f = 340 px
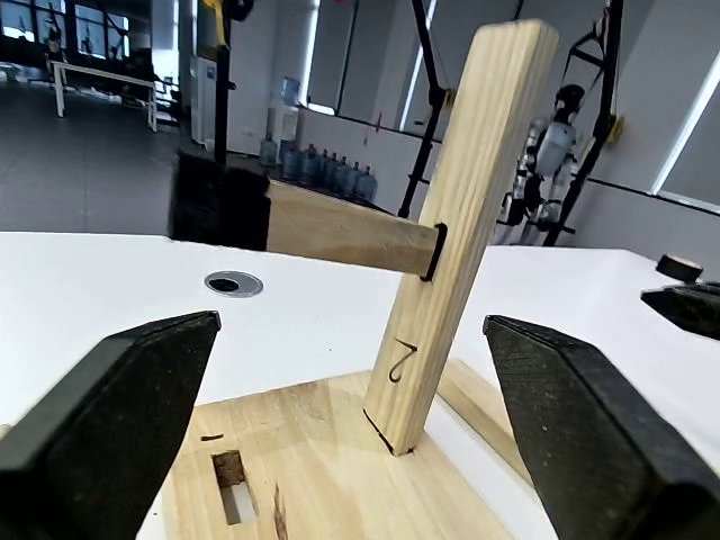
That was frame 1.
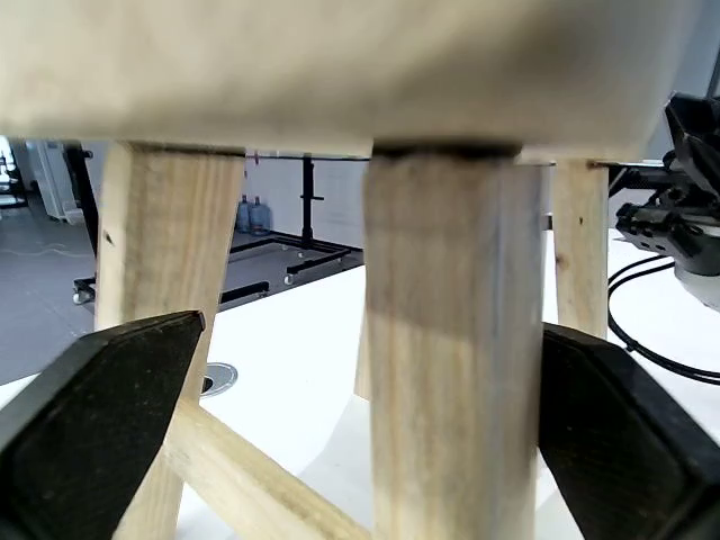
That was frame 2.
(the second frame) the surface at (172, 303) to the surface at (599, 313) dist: 20.8 cm.
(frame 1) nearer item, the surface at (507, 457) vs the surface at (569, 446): The surface at (569, 446).
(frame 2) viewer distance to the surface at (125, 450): 6.7 cm.
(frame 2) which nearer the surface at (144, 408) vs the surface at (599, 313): The surface at (144, 408).
